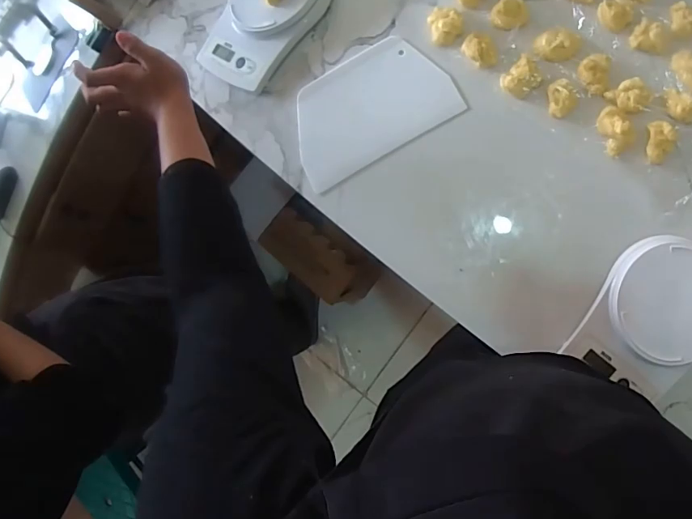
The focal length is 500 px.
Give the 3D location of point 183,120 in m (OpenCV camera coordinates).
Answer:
(-0.171, -0.135, 0.473)

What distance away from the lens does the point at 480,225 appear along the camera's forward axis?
513mm

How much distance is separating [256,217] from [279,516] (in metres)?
1.101

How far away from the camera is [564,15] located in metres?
0.469

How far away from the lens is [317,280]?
1.212 m

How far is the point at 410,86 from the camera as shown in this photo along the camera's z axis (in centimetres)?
53.4

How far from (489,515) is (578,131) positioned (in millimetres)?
451

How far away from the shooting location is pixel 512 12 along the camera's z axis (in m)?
0.479

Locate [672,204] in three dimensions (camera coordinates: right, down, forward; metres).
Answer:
(0.337, -0.063, 0.440)

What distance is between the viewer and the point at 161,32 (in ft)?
2.158

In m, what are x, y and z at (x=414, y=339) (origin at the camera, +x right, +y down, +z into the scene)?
(0.189, 0.223, 1.375)

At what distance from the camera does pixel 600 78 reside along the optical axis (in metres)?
0.456

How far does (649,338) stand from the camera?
41.8 cm

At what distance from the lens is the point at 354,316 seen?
4.705ft
